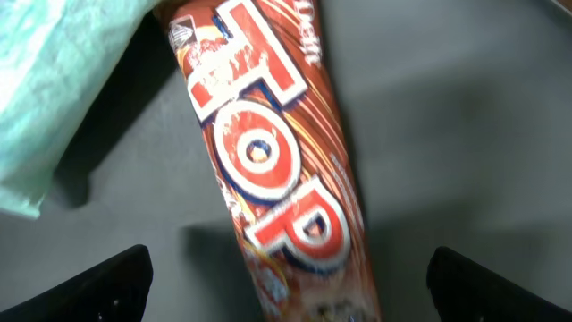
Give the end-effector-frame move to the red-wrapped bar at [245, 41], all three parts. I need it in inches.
Looks like 0 inches left, 3 inches up and 1 inch forward.
